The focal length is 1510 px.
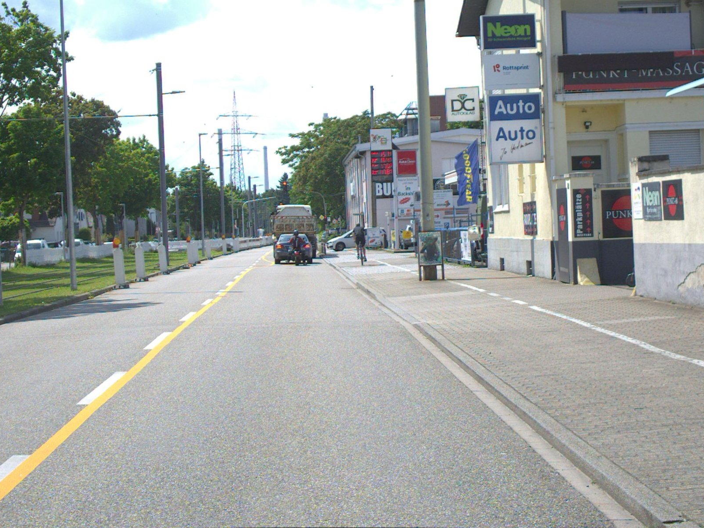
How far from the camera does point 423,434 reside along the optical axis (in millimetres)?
11386

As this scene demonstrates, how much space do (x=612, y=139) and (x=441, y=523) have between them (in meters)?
28.3

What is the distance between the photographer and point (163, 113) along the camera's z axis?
74.7 meters

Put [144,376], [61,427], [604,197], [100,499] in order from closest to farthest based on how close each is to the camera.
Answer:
1. [100,499]
2. [61,427]
3. [144,376]
4. [604,197]

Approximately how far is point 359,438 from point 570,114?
23966mm

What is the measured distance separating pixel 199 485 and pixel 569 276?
25.4 metres

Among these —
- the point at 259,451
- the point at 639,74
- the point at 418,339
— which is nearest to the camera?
the point at 259,451

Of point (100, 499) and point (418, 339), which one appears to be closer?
point (100, 499)

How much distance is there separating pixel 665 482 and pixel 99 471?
3536 millimetres

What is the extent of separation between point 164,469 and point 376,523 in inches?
85.9

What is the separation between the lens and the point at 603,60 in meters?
33.9

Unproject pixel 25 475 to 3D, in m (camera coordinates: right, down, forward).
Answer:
(-2.04, 1.31, 9.40)

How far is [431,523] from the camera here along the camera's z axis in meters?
8.08

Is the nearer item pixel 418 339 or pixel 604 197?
pixel 418 339

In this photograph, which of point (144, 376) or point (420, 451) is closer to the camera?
point (420, 451)

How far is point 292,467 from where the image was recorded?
9859 millimetres

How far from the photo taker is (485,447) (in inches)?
428

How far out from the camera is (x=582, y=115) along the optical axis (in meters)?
35.2

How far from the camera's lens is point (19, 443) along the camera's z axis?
10.7 m

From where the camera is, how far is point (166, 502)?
8.57 metres

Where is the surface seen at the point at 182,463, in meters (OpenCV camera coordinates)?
(-1.12, 1.31, 9.92)

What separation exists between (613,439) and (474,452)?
3.22 feet

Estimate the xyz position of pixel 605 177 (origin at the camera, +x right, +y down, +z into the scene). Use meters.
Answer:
(5.25, -1.78, 31.36)
